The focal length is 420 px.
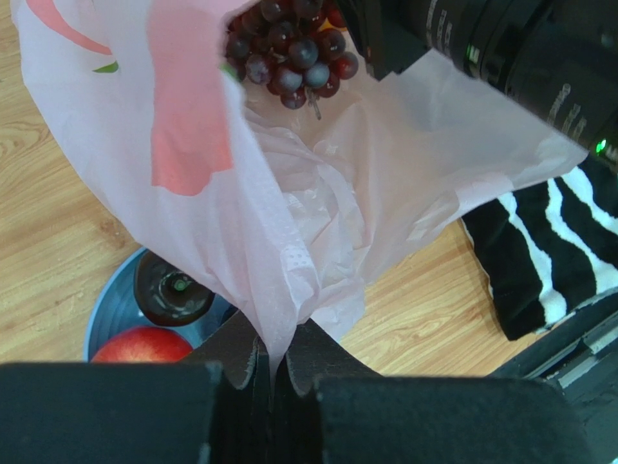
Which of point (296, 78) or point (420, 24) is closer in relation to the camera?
point (420, 24)

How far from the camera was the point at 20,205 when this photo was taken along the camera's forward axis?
1.005ft

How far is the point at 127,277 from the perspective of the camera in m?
0.314

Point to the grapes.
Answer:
[288,46]

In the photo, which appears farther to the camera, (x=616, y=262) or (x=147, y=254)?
(x=616, y=262)

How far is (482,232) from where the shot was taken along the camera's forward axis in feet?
1.368

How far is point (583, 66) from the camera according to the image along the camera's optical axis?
132mm

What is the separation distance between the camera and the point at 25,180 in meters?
0.309

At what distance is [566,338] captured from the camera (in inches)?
18.77

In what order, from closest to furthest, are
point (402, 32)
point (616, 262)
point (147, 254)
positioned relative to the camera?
point (402, 32) < point (147, 254) < point (616, 262)

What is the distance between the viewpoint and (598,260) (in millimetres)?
451

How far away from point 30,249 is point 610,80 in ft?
1.173

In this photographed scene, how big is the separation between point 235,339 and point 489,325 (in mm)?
406

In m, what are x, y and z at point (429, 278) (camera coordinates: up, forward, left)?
(-0.045, 0.419, -0.117)

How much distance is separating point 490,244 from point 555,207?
0.080 metres

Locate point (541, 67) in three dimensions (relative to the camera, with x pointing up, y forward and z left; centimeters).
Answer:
(5.4, 14.3, -7.6)

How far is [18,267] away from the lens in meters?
0.303
